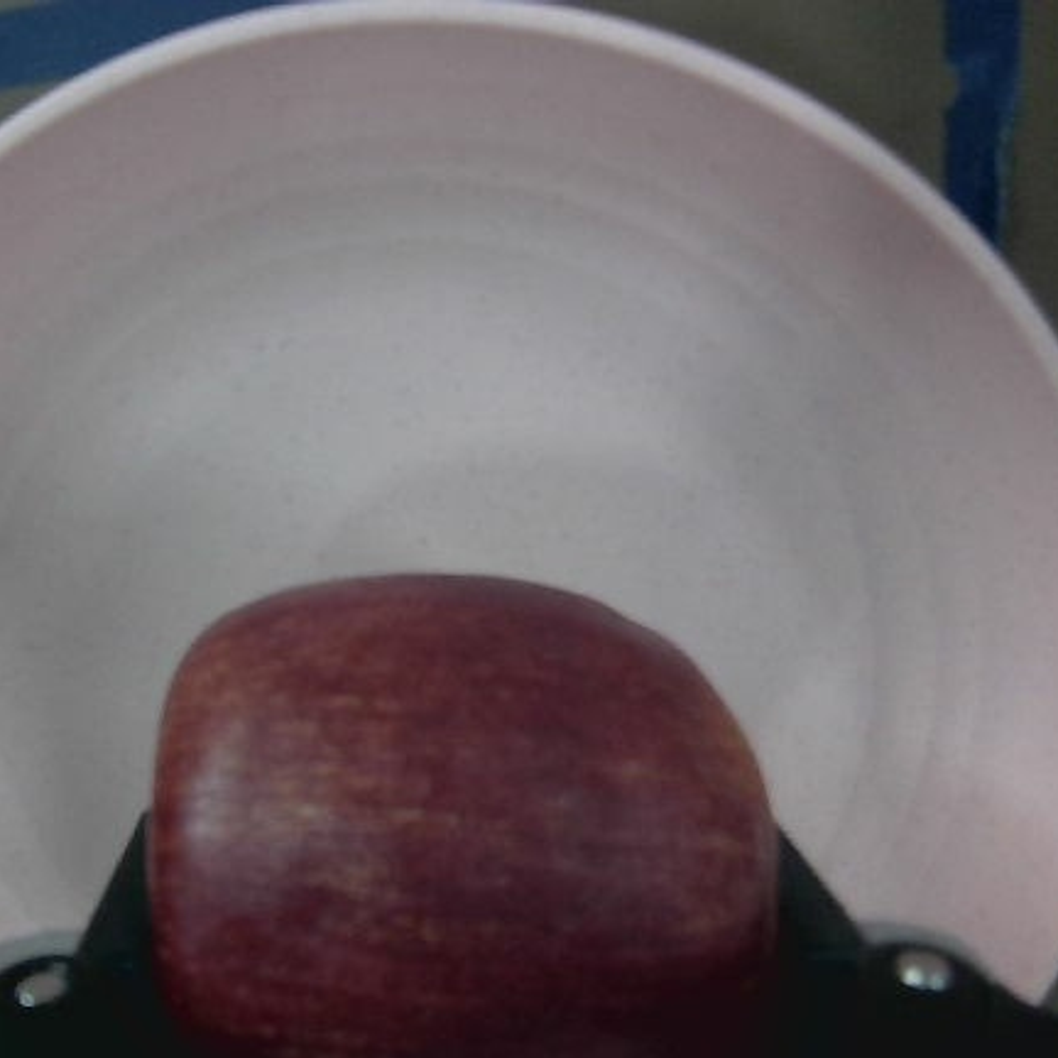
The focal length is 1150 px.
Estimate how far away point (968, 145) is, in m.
0.159
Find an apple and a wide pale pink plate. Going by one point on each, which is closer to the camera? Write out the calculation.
Apple: at (464, 843), depth ≈ 10.3 cm
Wide pale pink plate: at (334, 287), depth ≈ 16.5 cm
Comparison: 10.3 < 16.5
Answer: apple
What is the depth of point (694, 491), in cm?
17.3
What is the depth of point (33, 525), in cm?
17.9
